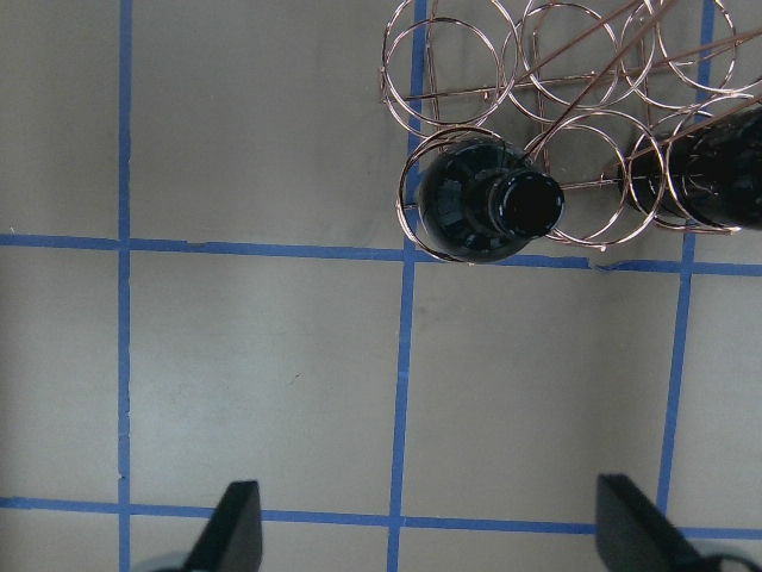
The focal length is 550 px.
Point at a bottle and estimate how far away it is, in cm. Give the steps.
Pixel: (464, 179)
Endpoints: (441, 251), (525, 158)
Size in pixels = √((525 − 441)² + (251 − 158)²) = 125 px
Actual size ≈ 6.8 cm
Distance = focal length × actual size ÷ size in pixels = 550 × 6.8 ÷ 125 = 29.9 cm
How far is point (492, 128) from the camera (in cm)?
45.7
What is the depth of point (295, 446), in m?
0.488
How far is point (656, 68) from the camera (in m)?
0.453
